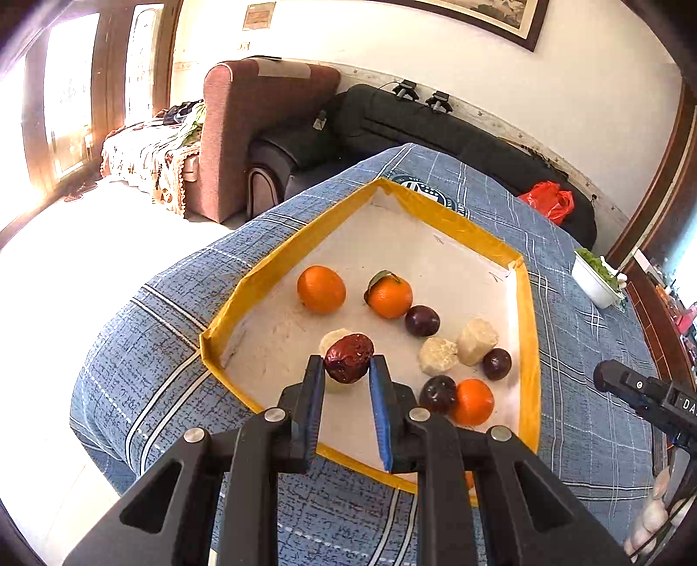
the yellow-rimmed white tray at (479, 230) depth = 323 mm
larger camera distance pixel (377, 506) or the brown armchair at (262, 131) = the brown armchair at (262, 131)
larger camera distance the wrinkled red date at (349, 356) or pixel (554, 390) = pixel (554, 390)
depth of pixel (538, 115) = 1077 mm
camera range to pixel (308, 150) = 1193 mm
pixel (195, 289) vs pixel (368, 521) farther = pixel (195, 289)
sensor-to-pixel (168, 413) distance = 120 mm
